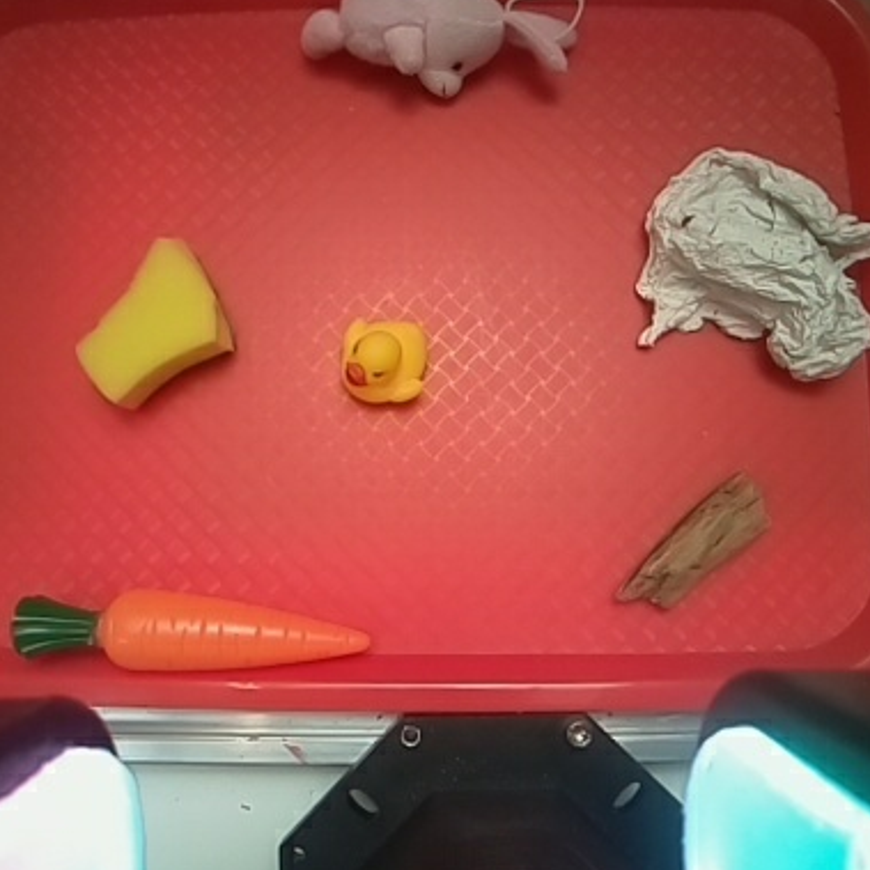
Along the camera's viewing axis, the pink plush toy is 28.9 cm out.
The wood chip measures 2.2 cm across.
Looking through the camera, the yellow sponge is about 28.0 cm away.
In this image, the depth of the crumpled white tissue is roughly 27.0 cm.
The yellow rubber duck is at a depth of 27.9 cm.
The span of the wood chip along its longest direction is 6.4 cm.
